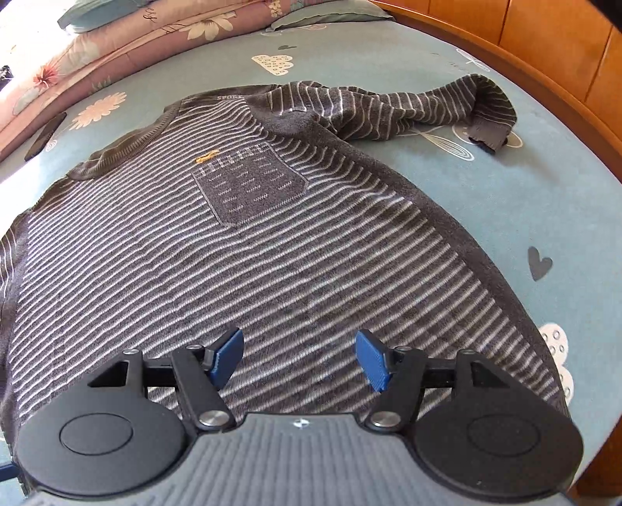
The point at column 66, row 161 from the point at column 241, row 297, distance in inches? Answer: about 17.4 in
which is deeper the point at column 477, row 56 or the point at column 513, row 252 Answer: the point at column 477, row 56
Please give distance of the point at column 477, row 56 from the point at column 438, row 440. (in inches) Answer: about 33.3 in
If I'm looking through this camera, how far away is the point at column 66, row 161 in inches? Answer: about 13.9 in
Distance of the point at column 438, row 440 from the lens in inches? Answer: about 1.9 in
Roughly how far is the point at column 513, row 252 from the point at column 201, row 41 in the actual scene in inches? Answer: about 33.6 in
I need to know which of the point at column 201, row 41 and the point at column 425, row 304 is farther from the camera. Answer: the point at column 201, row 41
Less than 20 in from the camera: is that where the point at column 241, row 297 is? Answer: yes
